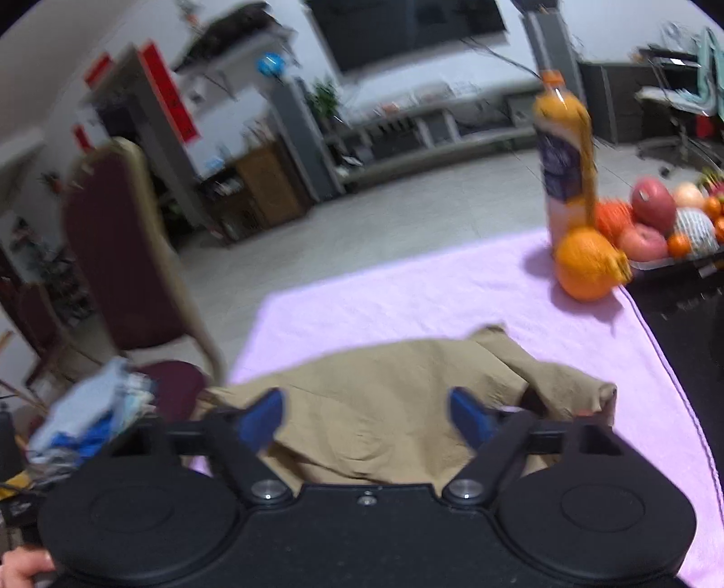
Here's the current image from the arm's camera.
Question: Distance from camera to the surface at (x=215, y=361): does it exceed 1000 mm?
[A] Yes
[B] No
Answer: B

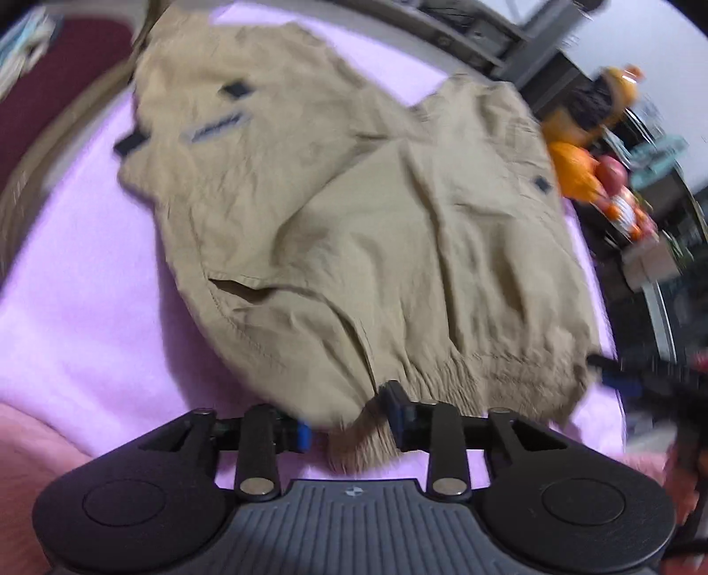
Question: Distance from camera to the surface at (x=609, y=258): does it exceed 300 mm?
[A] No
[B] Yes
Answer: B

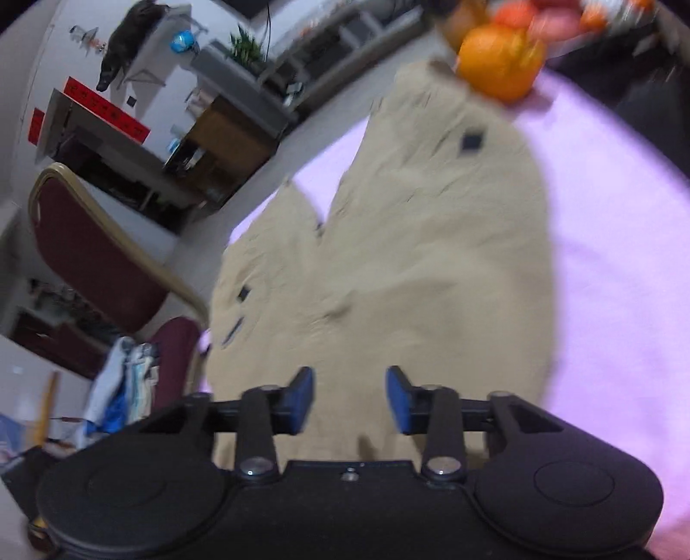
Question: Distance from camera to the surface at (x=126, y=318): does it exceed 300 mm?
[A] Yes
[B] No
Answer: A

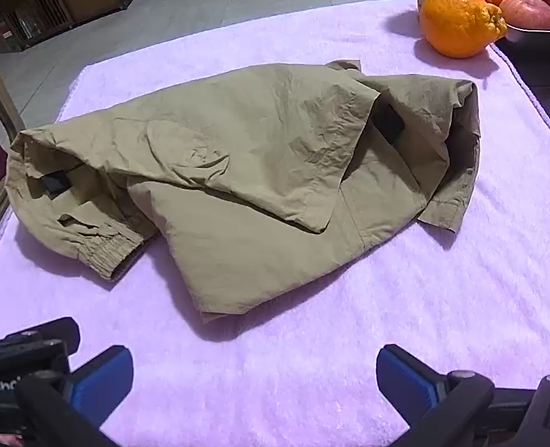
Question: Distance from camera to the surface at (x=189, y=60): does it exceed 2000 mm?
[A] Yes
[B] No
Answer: B

